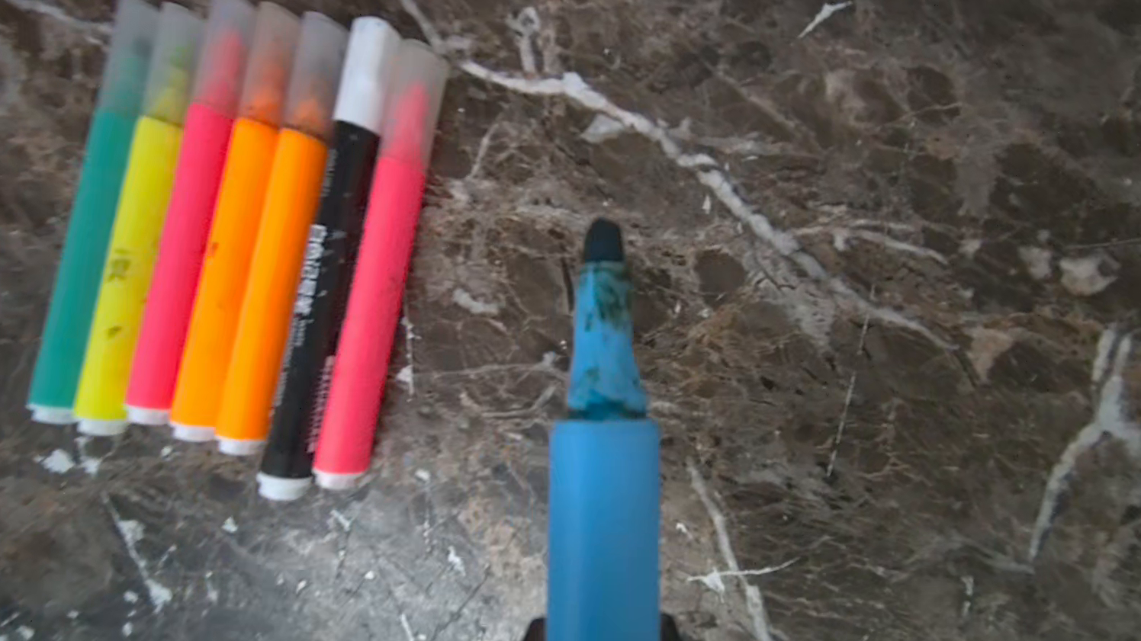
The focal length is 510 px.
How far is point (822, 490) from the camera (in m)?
0.162
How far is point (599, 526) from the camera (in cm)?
6.3
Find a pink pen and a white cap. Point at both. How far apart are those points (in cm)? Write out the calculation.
Pink pen: at (417, 84), depth: about 16.5 cm
White cap: at (275, 488), depth: about 16.1 cm
Offset in the image plane: about 12.7 cm
Depth offset = 16.5 - 16.1 = 0.4 cm
Distance = sqrt(offset in the image plane^2 + depth offset^2) = sqrt(12.7^2 + 0.4^2) = 12.7 cm
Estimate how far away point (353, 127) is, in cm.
16.2
